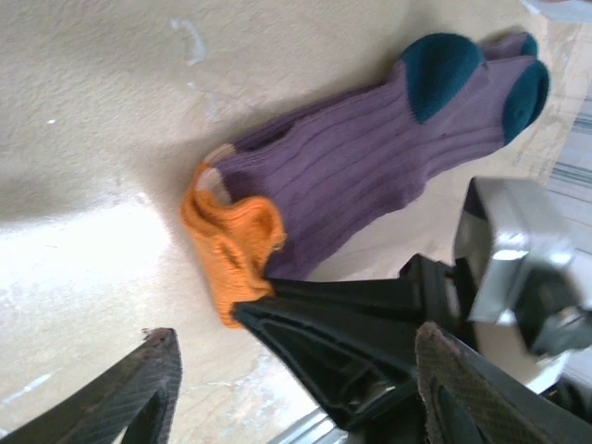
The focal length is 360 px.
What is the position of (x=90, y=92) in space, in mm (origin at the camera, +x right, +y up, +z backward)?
(-59, 37, -104)

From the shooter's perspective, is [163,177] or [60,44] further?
[163,177]

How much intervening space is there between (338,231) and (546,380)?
4.26 inches

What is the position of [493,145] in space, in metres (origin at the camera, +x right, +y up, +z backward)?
(0.159, 0.058, -0.282)

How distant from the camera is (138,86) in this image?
0.112 metres

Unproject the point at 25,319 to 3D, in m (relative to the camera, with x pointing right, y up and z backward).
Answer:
(-0.088, -0.033, -0.117)

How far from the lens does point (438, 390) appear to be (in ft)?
0.268

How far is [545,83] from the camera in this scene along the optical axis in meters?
0.270

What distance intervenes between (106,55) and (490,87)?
23.8 cm

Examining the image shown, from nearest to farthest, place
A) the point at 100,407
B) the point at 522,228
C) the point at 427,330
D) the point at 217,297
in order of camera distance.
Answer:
the point at 100,407 → the point at 427,330 → the point at 522,228 → the point at 217,297

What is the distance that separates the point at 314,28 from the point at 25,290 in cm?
14.1

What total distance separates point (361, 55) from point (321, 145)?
0.048m

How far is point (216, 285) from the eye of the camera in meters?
0.150

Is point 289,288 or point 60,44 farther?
point 289,288

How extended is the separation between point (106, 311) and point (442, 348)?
0.388 ft

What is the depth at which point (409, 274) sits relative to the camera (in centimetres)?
18.0

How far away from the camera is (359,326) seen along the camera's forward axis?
14.6 cm

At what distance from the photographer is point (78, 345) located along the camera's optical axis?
13.3cm

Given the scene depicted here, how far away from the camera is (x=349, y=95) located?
170mm

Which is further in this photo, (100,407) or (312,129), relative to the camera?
(312,129)

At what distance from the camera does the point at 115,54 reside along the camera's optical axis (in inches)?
4.09

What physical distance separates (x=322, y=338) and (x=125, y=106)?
0.370ft

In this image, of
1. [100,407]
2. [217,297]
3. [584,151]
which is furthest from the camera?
[584,151]
